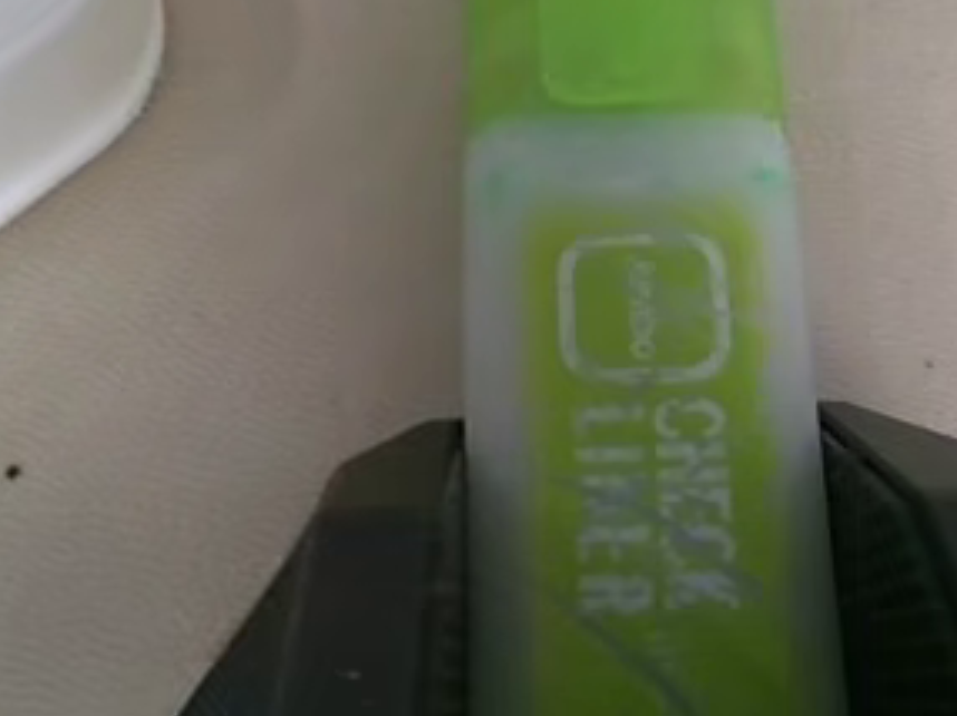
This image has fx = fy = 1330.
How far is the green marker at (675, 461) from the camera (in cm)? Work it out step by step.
Real size ≈ 2.2 cm
Opposite edges: (473, 461), (821, 461)
Size in the image = 821 − 473 = 348 px
Depth = focal length × real size ÷ size in the image = 1330 × 2.2 ÷ 348 = 8.4 cm
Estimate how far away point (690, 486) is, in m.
0.08
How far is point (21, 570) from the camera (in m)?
0.10
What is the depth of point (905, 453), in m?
0.08
